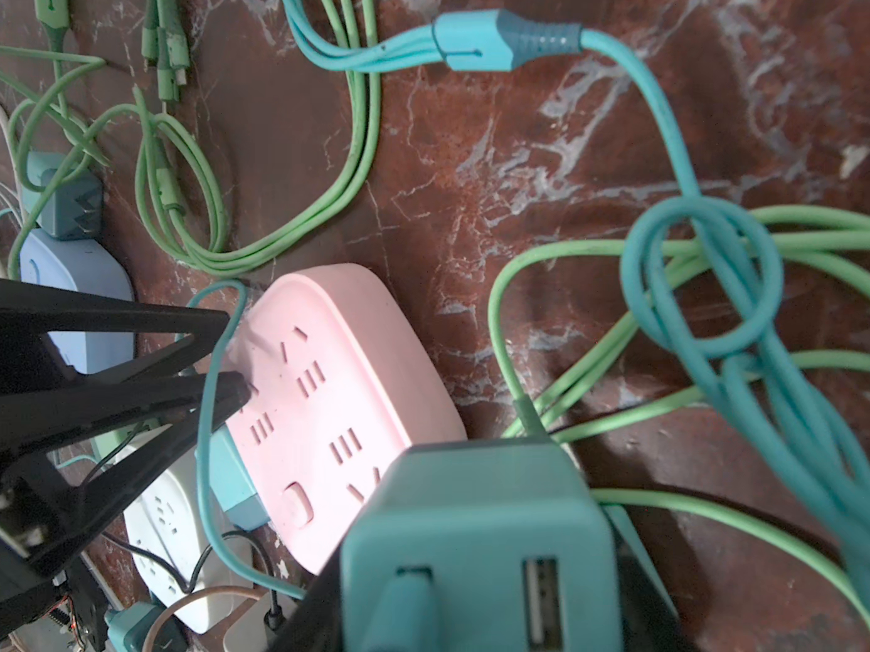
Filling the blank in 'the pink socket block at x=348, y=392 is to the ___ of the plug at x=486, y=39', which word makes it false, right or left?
right
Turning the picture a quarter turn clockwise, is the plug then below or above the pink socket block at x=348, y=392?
below
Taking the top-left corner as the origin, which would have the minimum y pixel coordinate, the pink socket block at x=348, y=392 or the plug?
the plug
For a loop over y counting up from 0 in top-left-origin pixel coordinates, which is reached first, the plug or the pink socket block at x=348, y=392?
the plug
